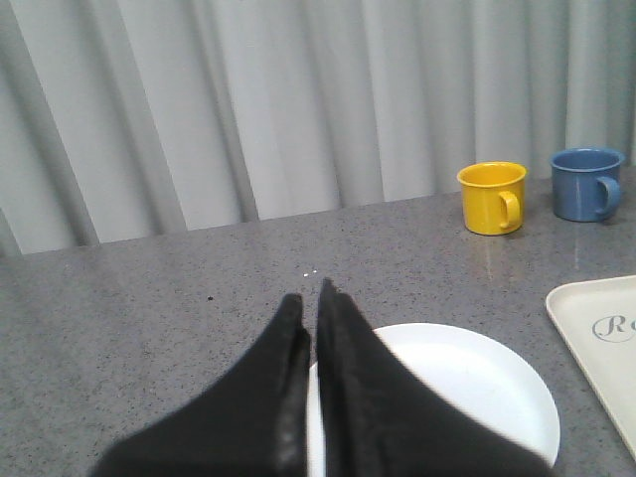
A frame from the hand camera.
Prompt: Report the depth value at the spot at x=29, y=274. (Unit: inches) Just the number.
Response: 29.2

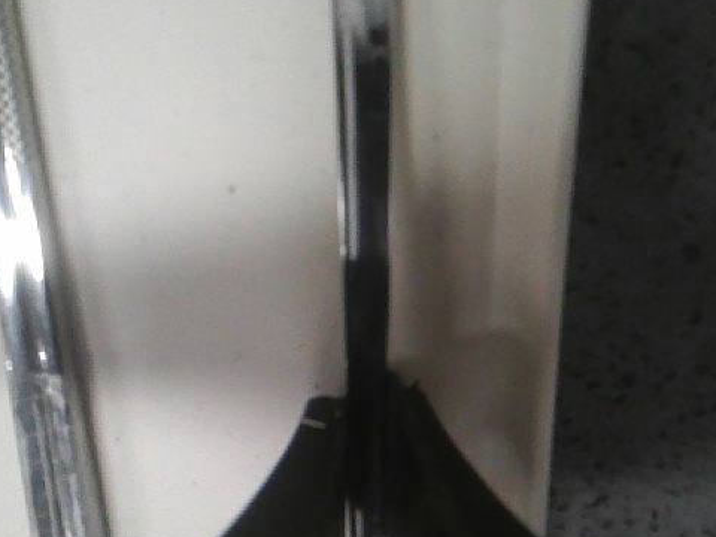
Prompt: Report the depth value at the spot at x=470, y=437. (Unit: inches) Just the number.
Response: 5.1

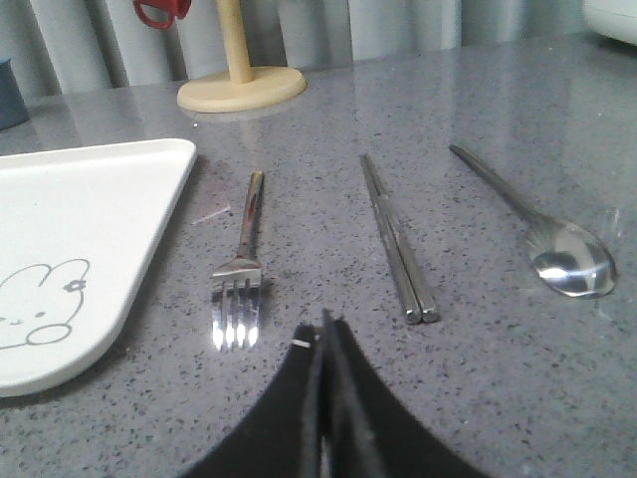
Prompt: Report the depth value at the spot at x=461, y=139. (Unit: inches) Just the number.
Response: 15.1

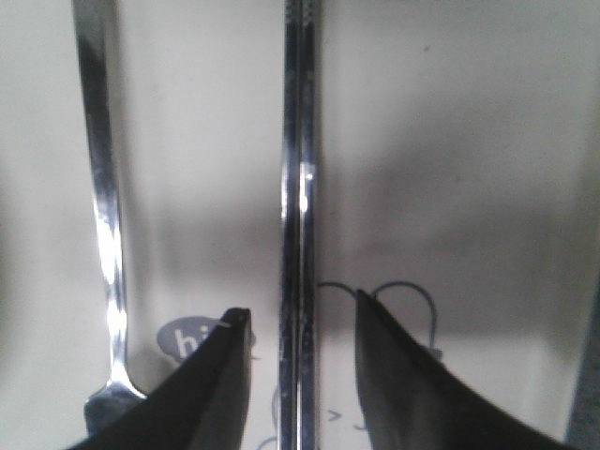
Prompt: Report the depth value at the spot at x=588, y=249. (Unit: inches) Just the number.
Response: 5.4

